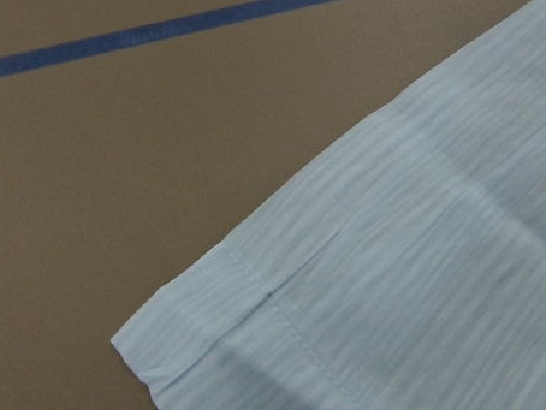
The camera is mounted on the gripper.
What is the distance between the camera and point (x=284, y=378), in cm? The depth is 18.6 centimetres.
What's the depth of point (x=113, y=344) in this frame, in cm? Estimated at 19.3 centimetres.
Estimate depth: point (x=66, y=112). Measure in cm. Somewhere near 22.9 centimetres.
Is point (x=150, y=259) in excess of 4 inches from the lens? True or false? True.
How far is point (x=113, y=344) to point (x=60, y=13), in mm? ~147 millimetres
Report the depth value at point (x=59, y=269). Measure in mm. That's 204 millimetres.
